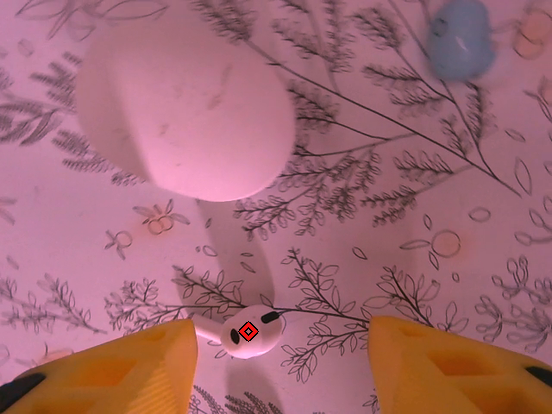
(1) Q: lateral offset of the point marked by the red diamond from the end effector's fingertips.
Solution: Something like 1.0 centimeters left.
